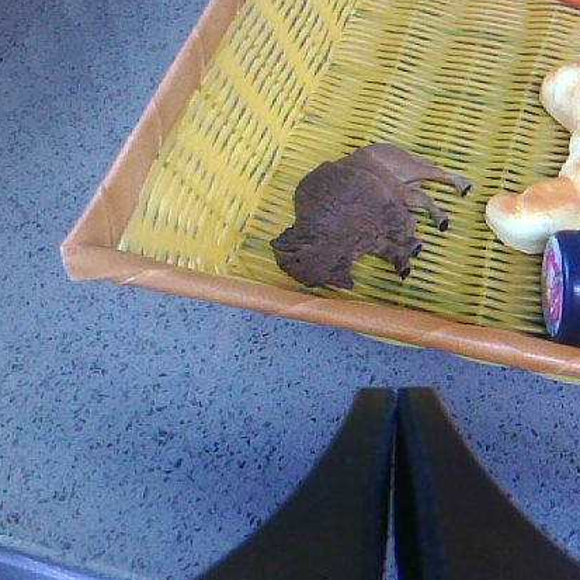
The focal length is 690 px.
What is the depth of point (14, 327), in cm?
29.8
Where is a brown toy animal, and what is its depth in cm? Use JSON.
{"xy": [353, 201], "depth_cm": 28.7}
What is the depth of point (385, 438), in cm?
9.4
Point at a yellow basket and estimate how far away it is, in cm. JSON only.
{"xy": [322, 54], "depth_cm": 36.6}
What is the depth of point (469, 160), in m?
0.340
